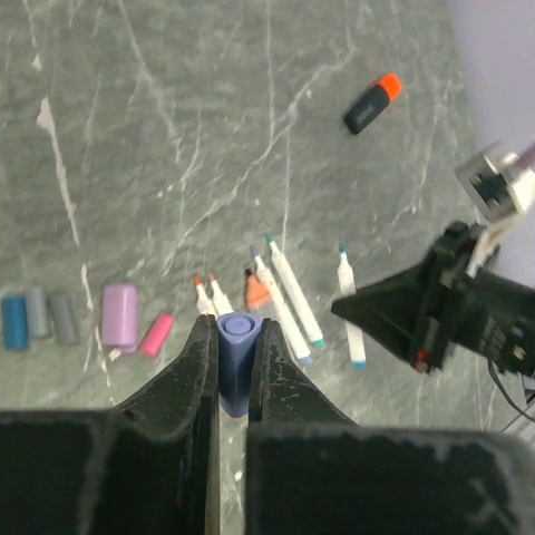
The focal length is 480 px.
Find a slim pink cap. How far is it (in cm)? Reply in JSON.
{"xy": [157, 333], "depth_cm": 33.9}
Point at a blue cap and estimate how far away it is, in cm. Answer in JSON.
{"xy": [239, 326], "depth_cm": 13.2}
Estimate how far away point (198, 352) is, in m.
0.110
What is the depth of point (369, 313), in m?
0.379
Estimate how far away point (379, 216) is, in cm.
53.3
